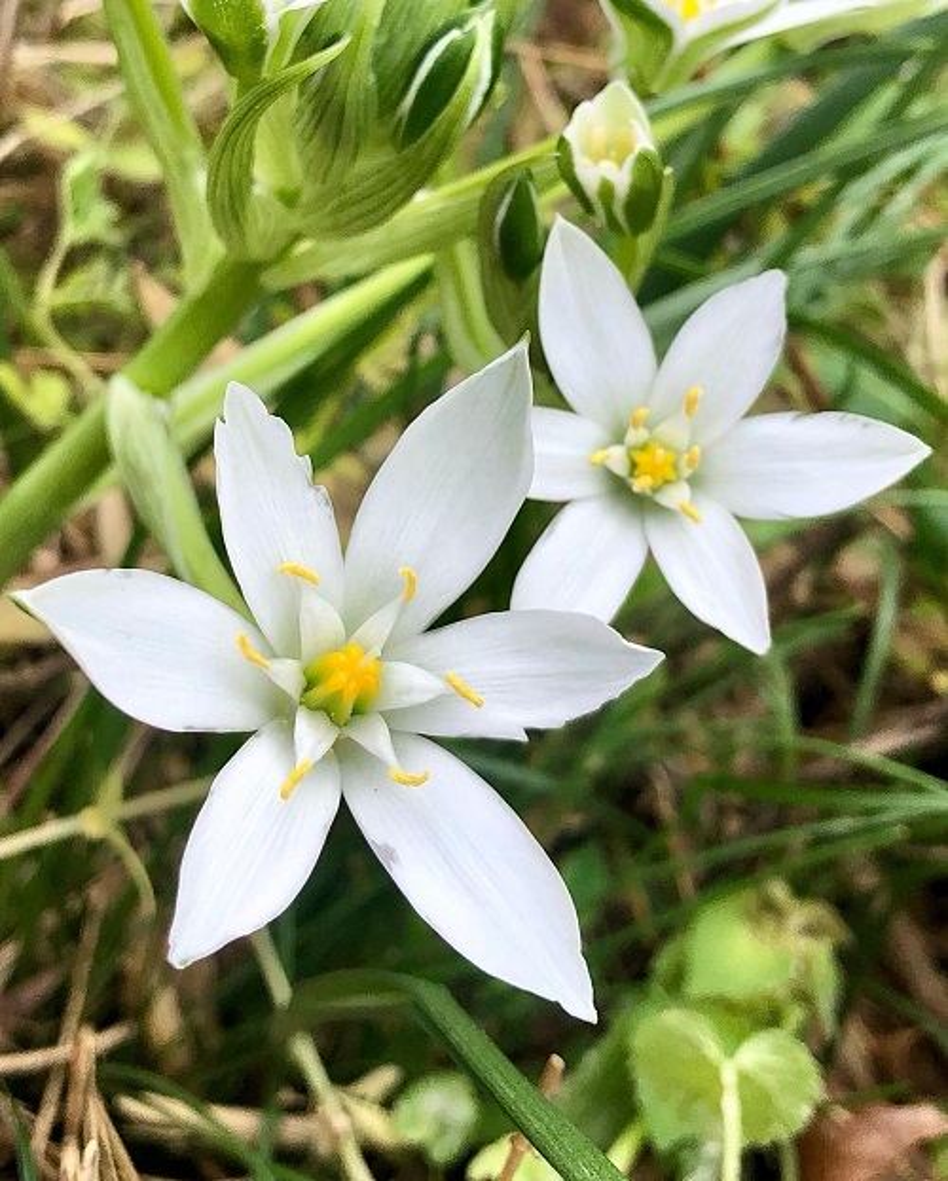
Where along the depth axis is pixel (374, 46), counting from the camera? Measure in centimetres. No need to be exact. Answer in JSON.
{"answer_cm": 11}

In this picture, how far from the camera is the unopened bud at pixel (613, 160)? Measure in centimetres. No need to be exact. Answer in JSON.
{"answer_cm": 12}

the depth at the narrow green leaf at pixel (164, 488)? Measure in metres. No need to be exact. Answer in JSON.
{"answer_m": 0.12}

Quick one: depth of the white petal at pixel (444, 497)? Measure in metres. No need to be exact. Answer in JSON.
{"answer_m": 0.11}

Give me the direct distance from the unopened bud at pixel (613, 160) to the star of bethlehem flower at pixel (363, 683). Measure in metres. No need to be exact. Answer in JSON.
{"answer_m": 0.04}

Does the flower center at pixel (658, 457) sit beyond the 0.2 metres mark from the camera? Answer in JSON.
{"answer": false}

